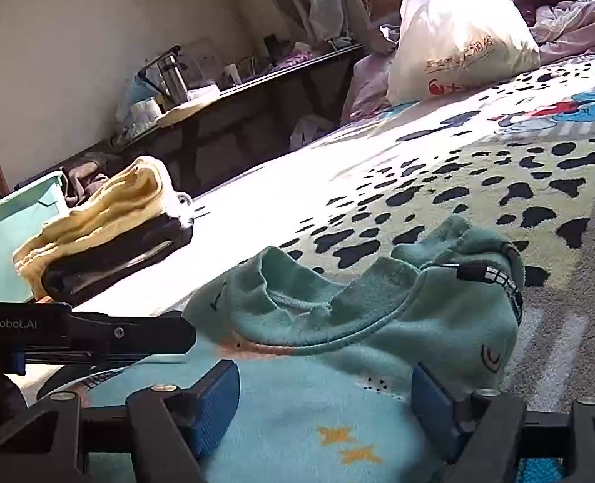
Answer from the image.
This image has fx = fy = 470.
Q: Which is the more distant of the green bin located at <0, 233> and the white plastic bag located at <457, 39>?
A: The green bin.
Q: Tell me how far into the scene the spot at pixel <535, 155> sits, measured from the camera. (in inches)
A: Approximately 15.6in.
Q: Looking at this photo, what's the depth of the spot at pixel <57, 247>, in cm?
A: Approximately 57.1cm.
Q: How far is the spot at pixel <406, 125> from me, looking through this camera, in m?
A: Approximately 0.804m.
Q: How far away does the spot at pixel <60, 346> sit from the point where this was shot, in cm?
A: Approximately 18.7cm.
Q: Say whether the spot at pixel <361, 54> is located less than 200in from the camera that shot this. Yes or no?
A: Yes.
